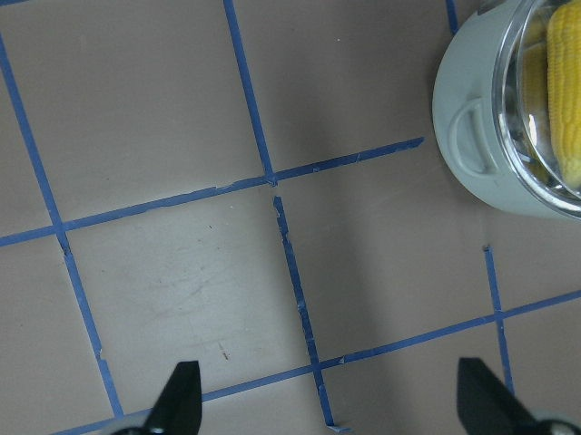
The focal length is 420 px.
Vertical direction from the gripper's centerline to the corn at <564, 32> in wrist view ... up
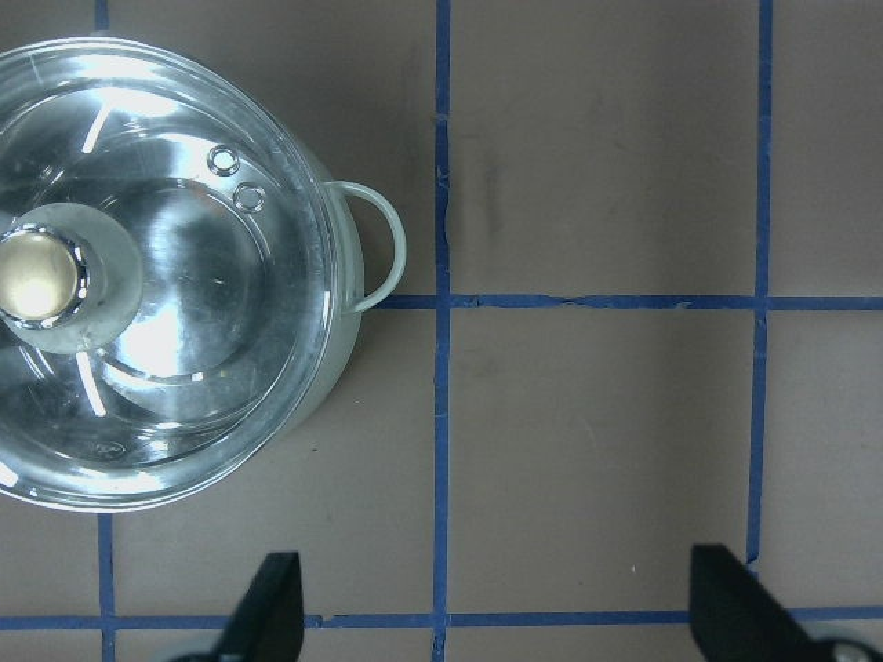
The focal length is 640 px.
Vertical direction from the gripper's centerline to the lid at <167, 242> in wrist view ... up
